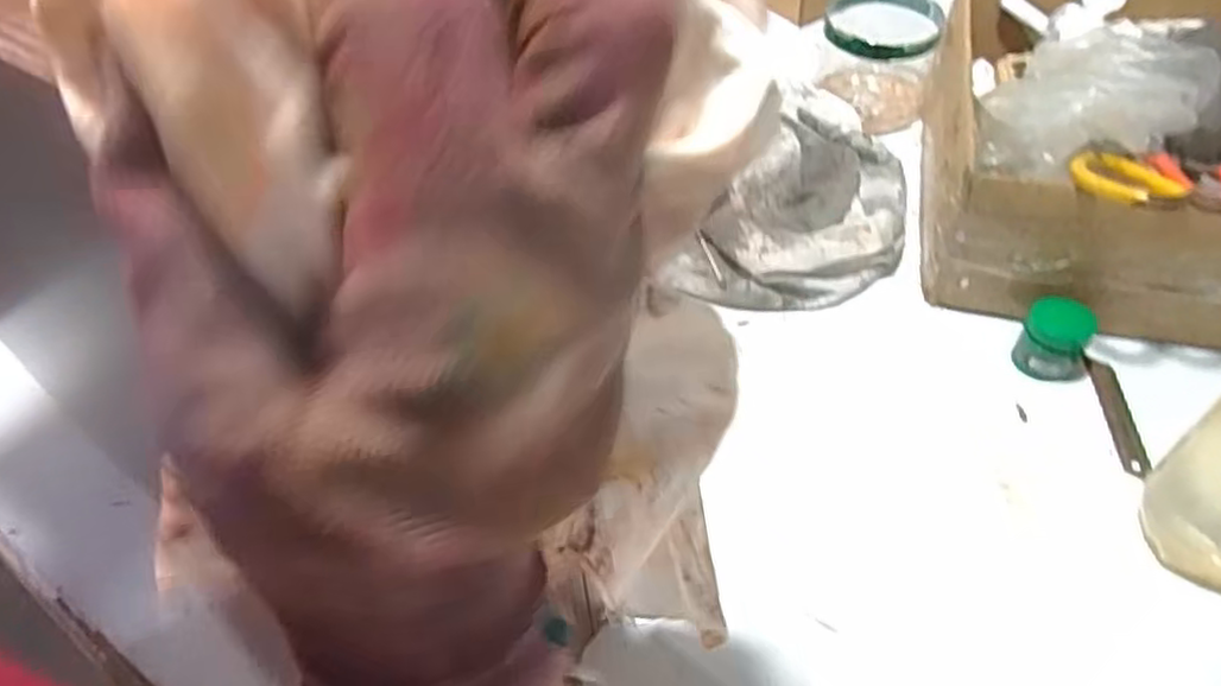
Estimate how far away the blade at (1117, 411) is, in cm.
51.9
